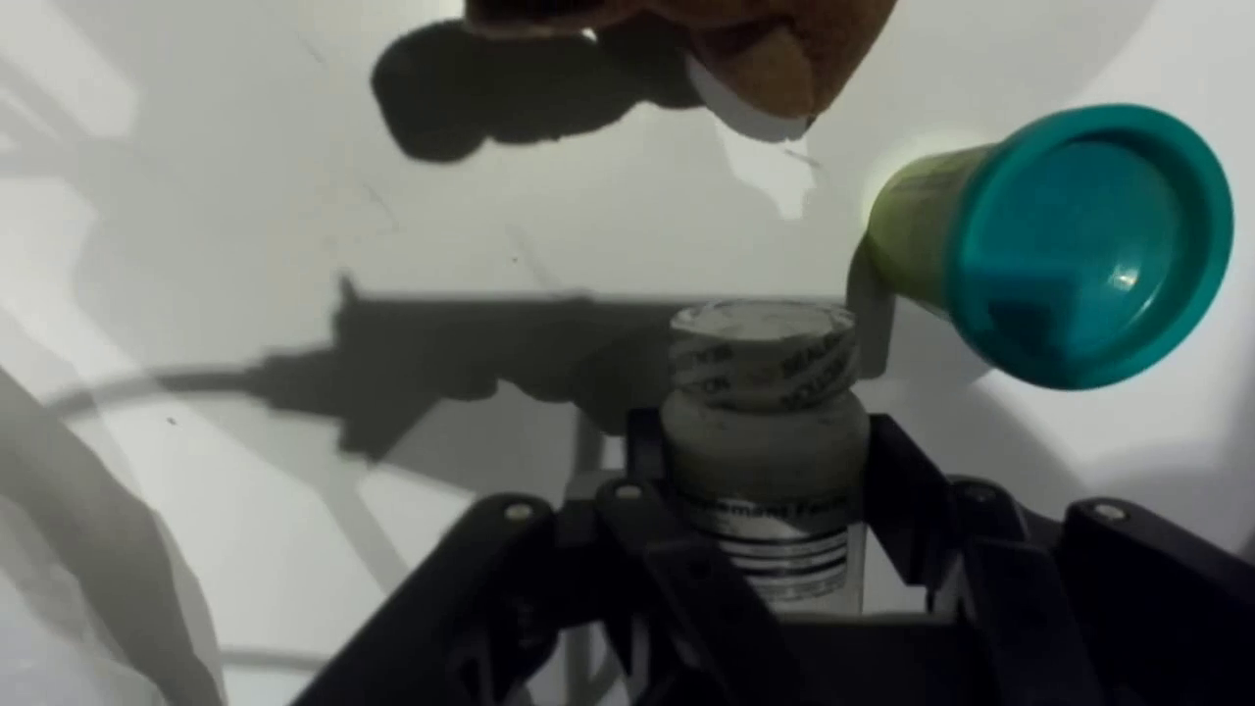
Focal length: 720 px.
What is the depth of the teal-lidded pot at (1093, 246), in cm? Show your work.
Physical size ≈ 5.0 cm
Edges: (1018, 131), (1104, 384)
Size in pixels = √((1104 − 1018)² + (384 − 131)²) = 267 px
Depth = focal length × physical size ÷ size in pixels = 720 × 5.0 ÷ 267 = 13.5 cm
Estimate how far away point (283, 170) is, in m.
0.16
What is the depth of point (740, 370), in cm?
14.2
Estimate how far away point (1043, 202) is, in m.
0.13
